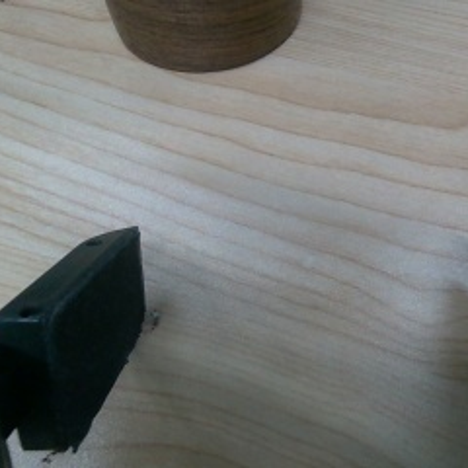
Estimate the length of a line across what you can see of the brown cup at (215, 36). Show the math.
True size: about 5.4 cm
Edge pixels: (121, 36), (287, 36)
Size in the image = 287 - 121 = 166 px
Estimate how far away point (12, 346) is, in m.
0.058
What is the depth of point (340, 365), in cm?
9.6
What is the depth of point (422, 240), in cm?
11.1
